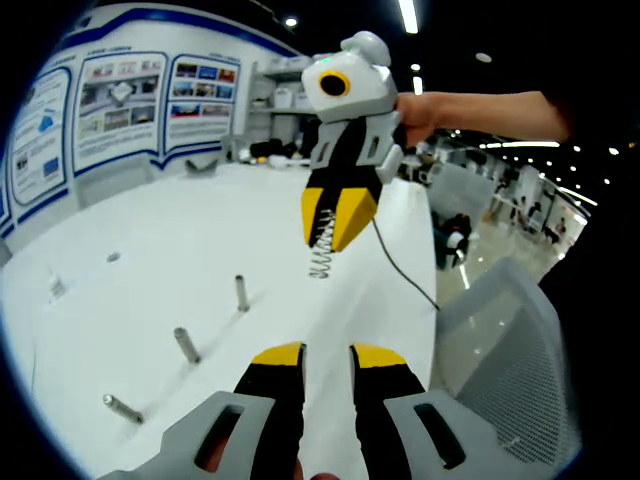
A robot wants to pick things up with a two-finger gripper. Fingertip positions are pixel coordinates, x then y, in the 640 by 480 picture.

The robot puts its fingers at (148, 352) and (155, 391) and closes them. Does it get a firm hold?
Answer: No

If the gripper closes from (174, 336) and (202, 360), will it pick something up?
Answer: Yes

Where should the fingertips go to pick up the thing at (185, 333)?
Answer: [[175, 353], [200, 341]]

